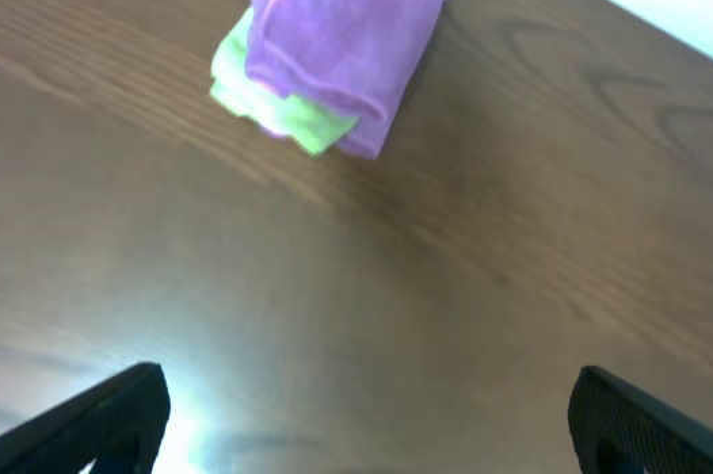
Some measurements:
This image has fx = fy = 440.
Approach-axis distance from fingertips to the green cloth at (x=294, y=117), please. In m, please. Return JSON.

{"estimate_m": 0.271}

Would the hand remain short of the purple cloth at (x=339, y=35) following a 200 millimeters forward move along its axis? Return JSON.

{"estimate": true}

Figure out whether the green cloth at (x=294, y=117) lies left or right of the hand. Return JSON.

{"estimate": "left"}

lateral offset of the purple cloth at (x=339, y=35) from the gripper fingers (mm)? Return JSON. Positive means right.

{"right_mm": -18}

